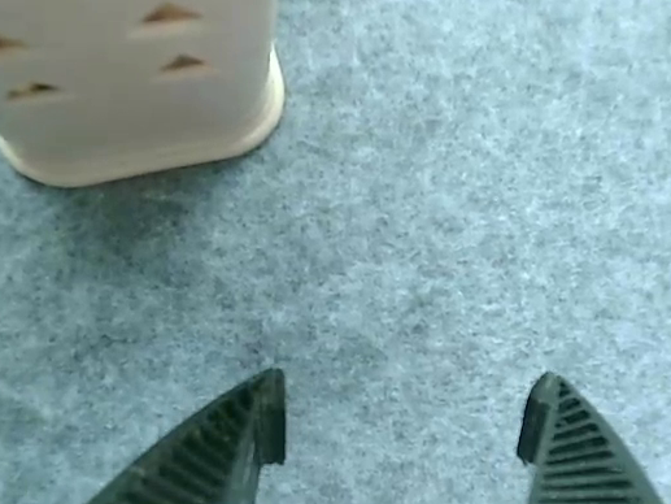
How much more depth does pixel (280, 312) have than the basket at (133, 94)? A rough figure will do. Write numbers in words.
four centimetres
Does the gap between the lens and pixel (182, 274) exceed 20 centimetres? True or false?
false
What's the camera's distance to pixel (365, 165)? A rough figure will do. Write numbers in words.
sixteen centimetres
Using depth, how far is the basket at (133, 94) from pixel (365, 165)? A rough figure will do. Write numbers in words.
seven centimetres
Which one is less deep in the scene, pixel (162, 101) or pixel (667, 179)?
pixel (162, 101)
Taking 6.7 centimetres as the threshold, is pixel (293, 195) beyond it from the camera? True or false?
true
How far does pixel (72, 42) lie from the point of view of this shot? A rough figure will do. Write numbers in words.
nine centimetres
